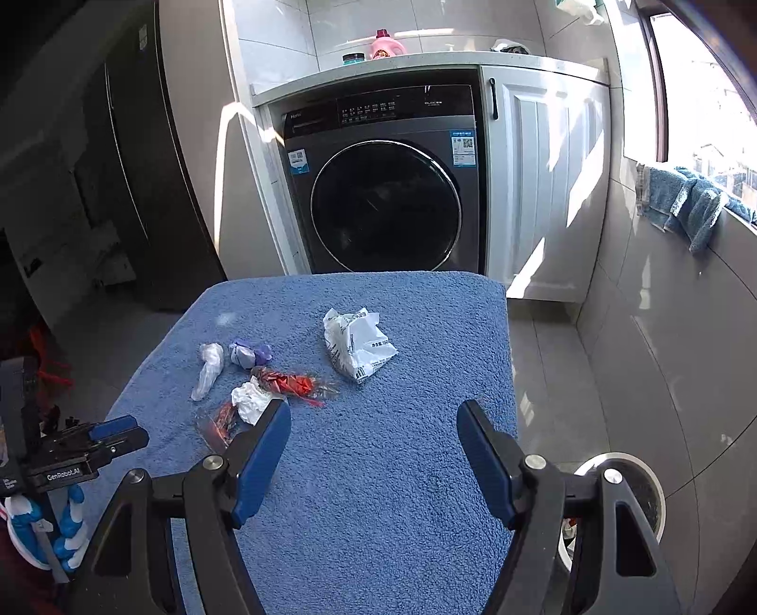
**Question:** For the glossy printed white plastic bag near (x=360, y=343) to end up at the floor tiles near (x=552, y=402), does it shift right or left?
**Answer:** right

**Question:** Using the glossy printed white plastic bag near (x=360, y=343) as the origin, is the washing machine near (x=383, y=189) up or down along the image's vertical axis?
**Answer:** up

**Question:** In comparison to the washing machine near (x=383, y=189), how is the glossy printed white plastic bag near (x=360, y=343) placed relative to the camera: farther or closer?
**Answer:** closer

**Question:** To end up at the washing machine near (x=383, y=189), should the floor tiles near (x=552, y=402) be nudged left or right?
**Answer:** left

